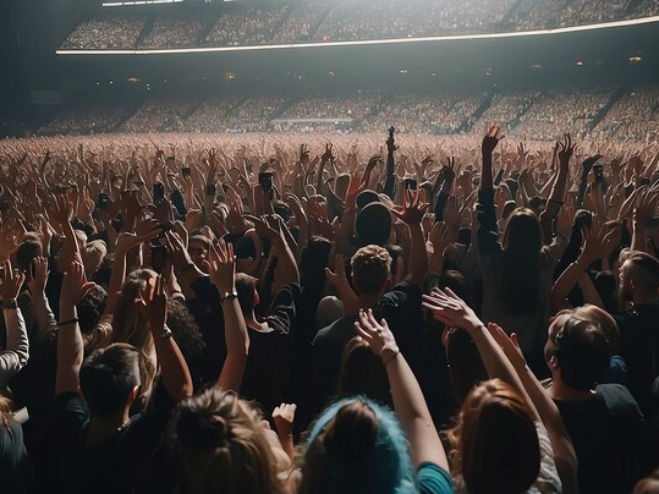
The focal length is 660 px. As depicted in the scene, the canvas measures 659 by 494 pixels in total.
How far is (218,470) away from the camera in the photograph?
1.92 meters

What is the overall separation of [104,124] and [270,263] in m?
47.5

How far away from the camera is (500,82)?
130 ft

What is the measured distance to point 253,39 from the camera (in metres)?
49.7

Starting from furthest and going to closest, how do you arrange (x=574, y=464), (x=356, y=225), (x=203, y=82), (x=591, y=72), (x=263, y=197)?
(x=203, y=82)
(x=591, y=72)
(x=263, y=197)
(x=356, y=225)
(x=574, y=464)

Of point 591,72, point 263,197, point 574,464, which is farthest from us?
point 591,72

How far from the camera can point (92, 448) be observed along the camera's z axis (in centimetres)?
258

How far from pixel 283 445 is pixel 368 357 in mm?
553

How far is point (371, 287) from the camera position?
3758 millimetres

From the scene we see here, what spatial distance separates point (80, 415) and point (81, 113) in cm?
5254

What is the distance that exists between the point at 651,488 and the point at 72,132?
50.2 meters

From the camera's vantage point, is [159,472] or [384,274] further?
[384,274]

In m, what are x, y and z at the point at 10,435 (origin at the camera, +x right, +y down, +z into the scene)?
(-1.27, 0.75, 2.66)

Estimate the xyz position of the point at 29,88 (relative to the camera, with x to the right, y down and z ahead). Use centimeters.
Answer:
(-2350, -1243, 5221)

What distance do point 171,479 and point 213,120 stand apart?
45152 mm

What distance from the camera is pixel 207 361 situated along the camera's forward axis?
3.84 m

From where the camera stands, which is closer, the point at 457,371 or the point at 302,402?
the point at 457,371

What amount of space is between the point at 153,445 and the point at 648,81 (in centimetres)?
3580

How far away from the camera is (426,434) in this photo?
2256 mm

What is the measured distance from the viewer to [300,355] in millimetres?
4268

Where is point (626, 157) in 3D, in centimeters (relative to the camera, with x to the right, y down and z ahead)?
(657, -199, 1434)

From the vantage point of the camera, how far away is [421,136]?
30.9 m
